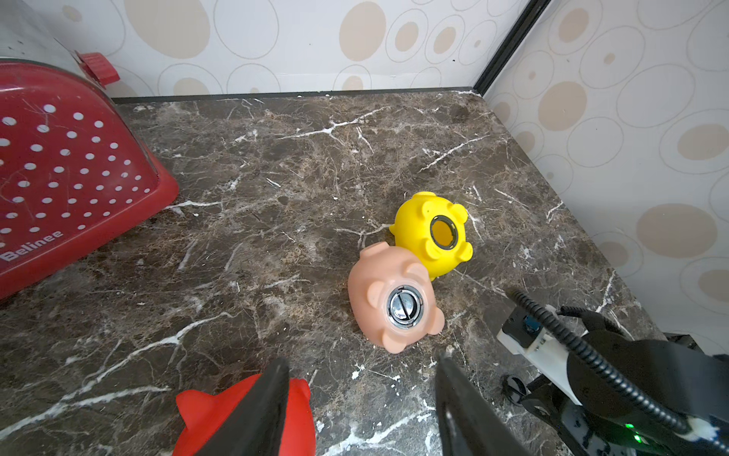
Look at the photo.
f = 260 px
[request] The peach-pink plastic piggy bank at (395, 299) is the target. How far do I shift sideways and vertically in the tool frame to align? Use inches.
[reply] right: 1.5; down: 4.2
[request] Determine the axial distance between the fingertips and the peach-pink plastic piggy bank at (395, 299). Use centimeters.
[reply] 15.7
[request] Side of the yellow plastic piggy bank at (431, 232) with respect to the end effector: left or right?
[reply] right
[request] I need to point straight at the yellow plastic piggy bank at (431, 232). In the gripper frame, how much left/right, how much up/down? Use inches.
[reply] right: 3.7; down: 2.8
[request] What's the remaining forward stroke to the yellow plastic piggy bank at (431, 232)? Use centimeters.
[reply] 24.0
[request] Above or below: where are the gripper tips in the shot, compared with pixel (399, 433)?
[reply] above
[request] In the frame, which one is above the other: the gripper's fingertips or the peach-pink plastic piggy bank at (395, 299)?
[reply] the peach-pink plastic piggy bank at (395, 299)
